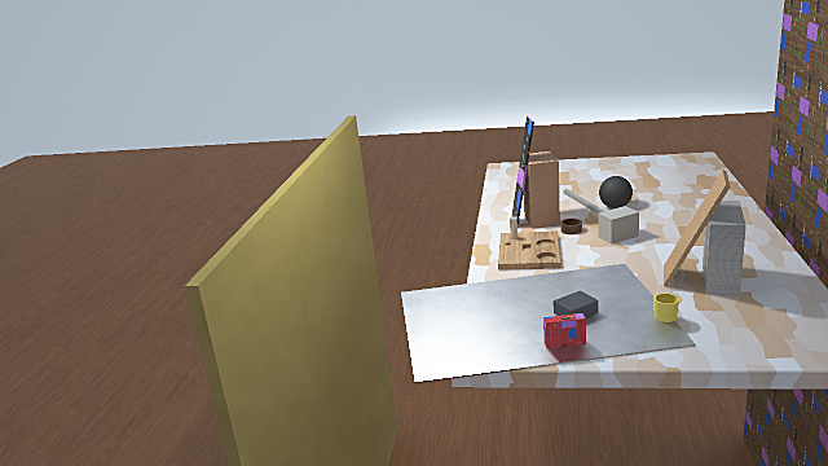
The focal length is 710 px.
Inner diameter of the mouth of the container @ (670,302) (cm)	3.0
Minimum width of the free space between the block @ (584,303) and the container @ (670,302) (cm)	7.9
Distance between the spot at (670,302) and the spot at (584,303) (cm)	12.5
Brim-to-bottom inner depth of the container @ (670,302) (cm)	2.7
